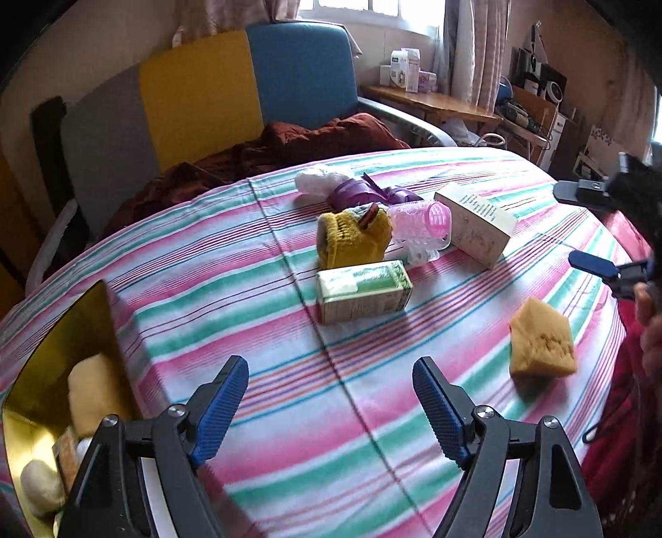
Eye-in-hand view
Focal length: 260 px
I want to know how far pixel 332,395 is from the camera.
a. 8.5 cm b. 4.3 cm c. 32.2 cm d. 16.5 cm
d.
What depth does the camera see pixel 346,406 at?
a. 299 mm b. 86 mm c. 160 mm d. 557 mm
c.
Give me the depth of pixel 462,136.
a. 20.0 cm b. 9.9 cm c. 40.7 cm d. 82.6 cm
d.
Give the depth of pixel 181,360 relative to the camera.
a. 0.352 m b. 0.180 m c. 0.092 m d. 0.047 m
b.
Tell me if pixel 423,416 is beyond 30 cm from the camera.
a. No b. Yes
a.
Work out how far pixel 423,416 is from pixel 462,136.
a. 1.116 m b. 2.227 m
a.
